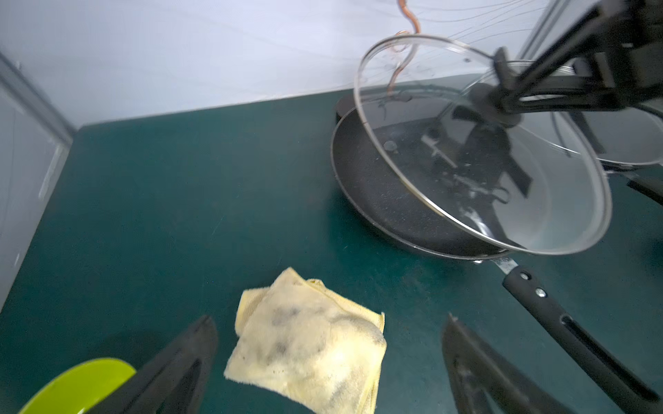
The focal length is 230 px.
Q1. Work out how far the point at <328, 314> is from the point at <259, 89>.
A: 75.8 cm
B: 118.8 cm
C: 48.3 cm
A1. C

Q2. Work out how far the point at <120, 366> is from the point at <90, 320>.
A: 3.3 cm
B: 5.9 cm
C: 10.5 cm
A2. C

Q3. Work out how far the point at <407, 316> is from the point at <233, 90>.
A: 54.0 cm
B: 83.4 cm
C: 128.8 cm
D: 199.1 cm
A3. A

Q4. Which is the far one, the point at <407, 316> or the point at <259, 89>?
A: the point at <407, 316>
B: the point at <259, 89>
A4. B

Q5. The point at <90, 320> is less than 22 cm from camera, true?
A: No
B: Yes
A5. A

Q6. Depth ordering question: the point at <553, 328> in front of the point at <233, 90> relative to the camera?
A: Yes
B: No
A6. A

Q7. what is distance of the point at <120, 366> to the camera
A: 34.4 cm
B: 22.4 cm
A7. B

